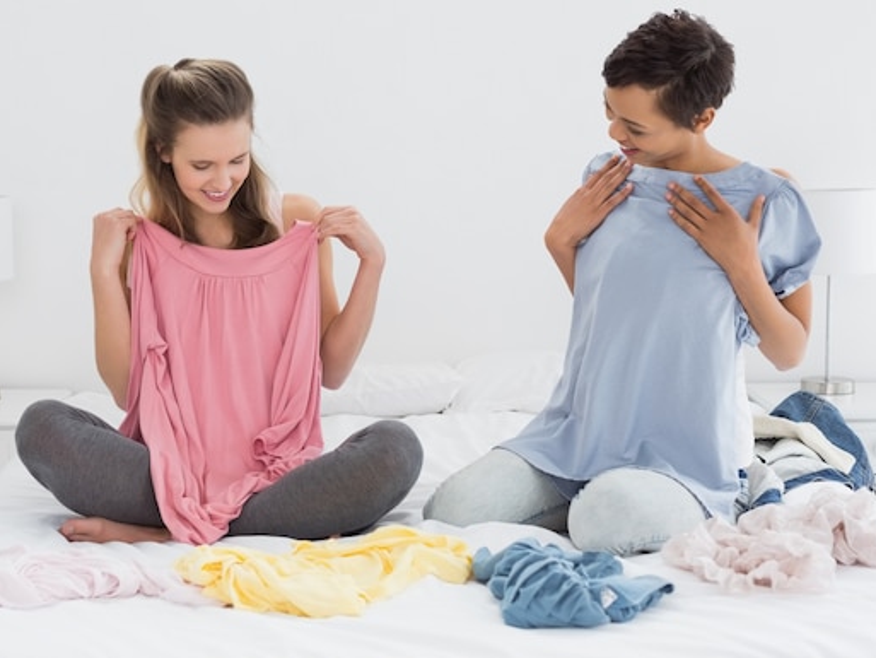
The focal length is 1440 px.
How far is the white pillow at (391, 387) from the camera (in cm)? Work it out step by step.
Edges: (322, 390), (458, 390)
Real span ~ 30.6 cm
Apparent span = 458 - 322 = 136 px
Distance = focal length * real span / apparent span = 1440 * 30.6 / 136 = 324.0 cm
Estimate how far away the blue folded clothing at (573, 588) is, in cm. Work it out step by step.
Edges: (480, 582), (670, 582)
Real span ~ 23.6 cm
Apparent span = 670 - 480 = 190 px
Distance = focal length * real span / apparent span = 1440 * 23.6 / 190 = 178.9 cm
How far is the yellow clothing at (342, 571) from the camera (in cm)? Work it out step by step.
Edges: (181, 578), (469, 547)
Real span ~ 38.2 cm
Apparent span = sqrt((469 - 181)**2 + (578 - 547)**2) = 290 px
Distance = focal length * real span / apparent span = 1440 * 38.2 / 290 = 189.7 cm
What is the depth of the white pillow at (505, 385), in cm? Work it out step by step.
Edges: (456, 370), (562, 371)
Real span ~ 24.4 cm
Apparent span = sqrt((562 - 456)**2 + (371 - 370)**2) = 106 px
Distance = focal length * real span / apparent span = 1440 * 24.4 / 106 = 331.5 cm
